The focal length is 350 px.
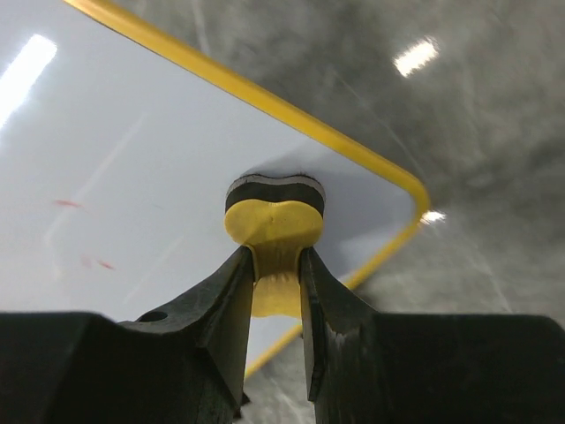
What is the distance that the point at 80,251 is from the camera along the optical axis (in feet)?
0.571

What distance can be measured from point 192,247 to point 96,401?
133 mm

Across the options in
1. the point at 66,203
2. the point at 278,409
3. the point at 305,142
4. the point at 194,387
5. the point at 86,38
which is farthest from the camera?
the point at 278,409

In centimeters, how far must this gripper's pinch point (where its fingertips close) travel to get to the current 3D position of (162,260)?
6.2

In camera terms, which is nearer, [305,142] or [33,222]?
[305,142]

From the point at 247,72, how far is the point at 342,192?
0.097m

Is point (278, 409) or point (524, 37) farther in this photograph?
point (278, 409)

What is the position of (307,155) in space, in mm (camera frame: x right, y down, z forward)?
(7, -21, 133)

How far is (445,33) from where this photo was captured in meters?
0.132

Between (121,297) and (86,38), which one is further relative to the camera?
(121,297)

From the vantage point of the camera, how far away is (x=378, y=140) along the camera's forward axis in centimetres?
16.4

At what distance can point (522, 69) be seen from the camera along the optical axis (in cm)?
12.2

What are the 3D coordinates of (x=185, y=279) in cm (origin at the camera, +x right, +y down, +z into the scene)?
(-5.4, 3.6, 18.0)

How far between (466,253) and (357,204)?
0.057 metres

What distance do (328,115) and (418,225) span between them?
6.9cm

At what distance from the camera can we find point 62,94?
0.117 metres

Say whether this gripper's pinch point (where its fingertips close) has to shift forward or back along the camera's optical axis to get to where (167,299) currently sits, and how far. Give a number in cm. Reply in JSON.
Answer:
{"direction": "forward", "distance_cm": 4.2}

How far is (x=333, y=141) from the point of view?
4.98 inches

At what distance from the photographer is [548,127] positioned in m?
0.124

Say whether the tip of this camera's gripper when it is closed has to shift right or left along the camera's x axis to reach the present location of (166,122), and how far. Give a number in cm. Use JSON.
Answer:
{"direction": "left", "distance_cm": 3.9}

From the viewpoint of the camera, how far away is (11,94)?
116 mm

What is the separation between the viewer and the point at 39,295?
7.65 inches

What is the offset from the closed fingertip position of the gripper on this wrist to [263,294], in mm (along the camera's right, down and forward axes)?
(-6, 19, 4)

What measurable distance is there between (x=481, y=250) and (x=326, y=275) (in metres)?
0.087

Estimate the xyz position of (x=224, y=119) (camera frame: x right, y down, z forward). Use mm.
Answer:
(-23, -32, 123)

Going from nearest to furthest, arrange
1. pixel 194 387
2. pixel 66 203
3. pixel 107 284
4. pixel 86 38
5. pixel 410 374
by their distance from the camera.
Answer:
pixel 410 374 → pixel 194 387 → pixel 86 38 → pixel 66 203 → pixel 107 284

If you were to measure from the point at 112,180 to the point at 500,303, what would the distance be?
18.0 cm
